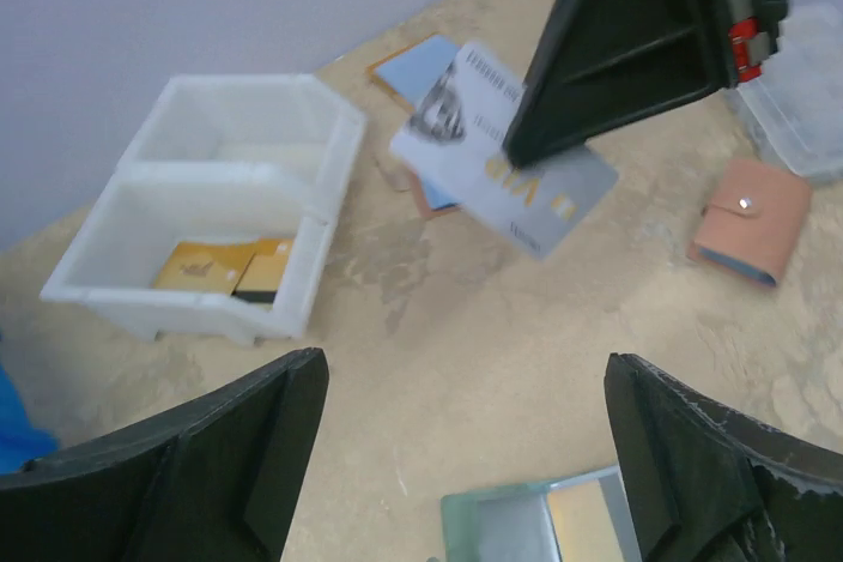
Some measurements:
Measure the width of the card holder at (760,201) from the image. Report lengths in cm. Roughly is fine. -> 8 cm
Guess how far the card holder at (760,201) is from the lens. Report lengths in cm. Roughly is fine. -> 42 cm
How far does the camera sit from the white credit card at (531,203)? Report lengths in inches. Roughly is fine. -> 9 in
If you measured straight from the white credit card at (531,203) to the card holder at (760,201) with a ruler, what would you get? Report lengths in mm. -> 284 mm
